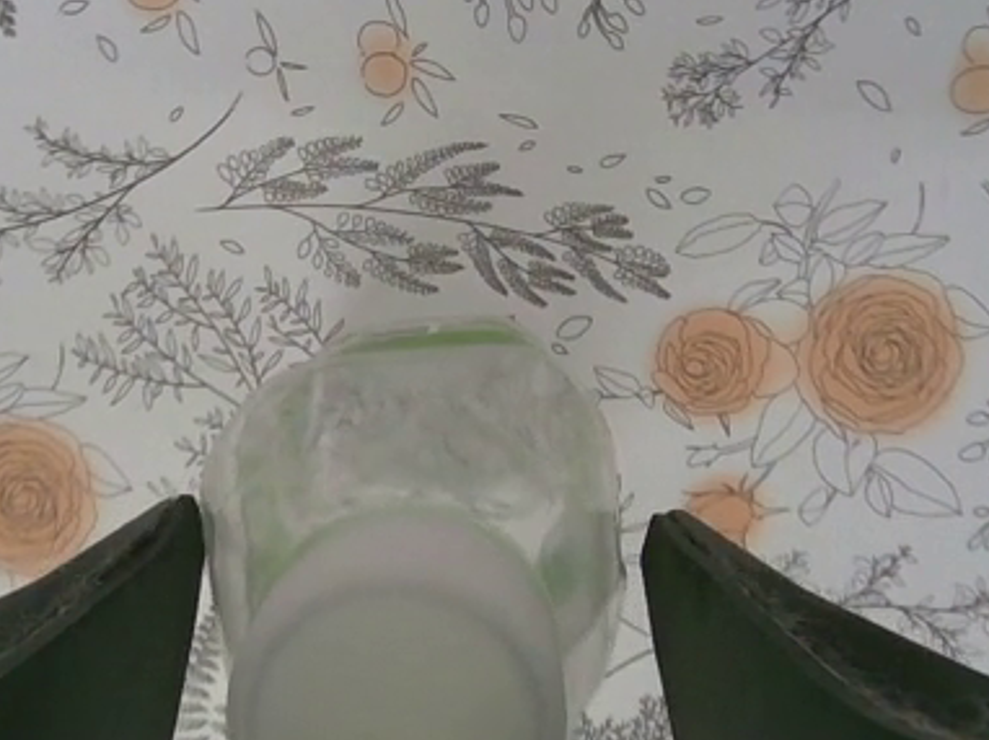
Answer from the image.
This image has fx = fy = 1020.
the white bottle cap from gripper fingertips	5.6 centimeters
